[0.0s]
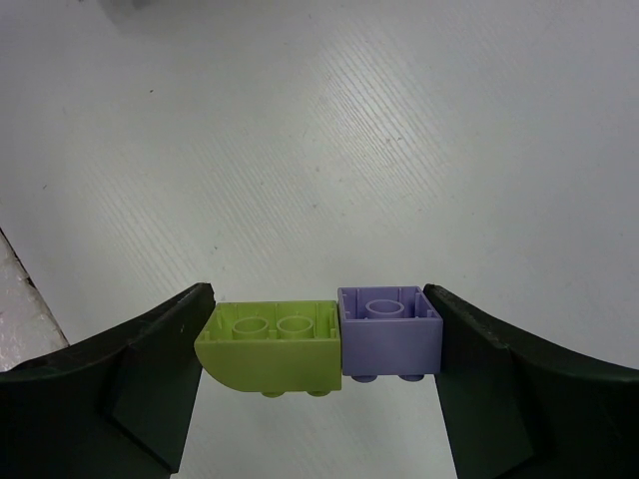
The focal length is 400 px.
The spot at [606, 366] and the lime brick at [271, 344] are 9 cm apart.
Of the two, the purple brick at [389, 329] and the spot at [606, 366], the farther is the purple brick at [389, 329].
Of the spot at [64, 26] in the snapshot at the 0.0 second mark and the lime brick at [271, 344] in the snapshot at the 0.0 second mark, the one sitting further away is the spot at [64, 26] in the snapshot at the 0.0 second mark.
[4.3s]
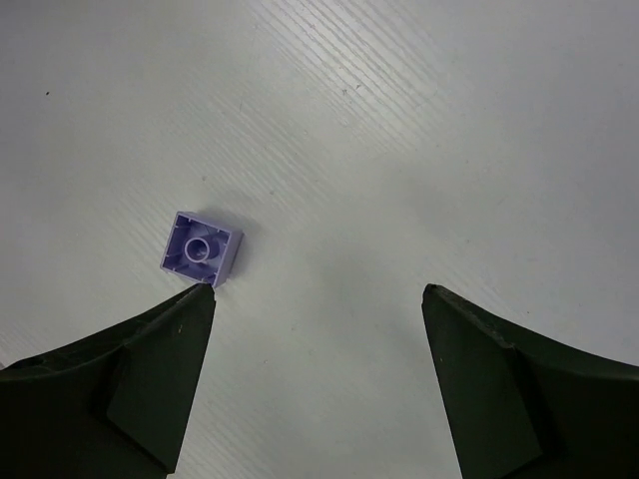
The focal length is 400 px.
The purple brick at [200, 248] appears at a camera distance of 21 cm.
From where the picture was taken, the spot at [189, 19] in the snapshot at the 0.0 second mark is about 28 cm away.
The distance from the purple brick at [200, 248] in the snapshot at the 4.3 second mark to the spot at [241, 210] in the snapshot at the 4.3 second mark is 3 cm.
